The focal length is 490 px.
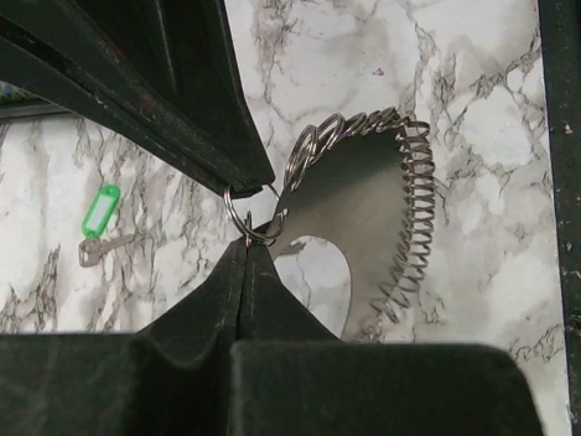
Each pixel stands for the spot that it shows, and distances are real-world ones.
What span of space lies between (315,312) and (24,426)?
0.295 metres

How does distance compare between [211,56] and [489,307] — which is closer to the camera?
[211,56]

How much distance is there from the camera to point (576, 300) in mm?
276

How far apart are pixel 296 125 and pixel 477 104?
5.04 inches

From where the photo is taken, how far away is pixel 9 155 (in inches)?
18.49

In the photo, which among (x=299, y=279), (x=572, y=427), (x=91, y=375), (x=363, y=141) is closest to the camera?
(x=91, y=375)

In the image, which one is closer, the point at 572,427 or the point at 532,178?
the point at 572,427

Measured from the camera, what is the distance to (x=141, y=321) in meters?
0.360

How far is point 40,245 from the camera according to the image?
41.7cm

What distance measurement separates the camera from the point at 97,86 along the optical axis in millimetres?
125

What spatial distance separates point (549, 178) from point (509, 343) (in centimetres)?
10.2

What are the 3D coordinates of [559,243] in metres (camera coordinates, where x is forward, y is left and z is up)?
(0.287, -0.156, -0.014)

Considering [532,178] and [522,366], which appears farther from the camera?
[532,178]

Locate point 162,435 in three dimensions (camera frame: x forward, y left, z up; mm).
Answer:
(48, 13, -21)

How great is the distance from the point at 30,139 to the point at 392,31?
35.7cm

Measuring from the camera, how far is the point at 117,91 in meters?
0.123

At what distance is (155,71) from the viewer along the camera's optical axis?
13.1 centimetres

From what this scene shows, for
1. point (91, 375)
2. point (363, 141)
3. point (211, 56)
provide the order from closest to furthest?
point (91, 375) < point (211, 56) < point (363, 141)

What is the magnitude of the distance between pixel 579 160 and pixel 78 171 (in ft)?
1.281

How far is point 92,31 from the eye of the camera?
11.4 centimetres

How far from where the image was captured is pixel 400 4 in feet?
1.218

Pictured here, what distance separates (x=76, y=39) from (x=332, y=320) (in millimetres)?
241

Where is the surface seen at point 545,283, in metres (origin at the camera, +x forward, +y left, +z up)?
(0.281, -0.144, -0.037)
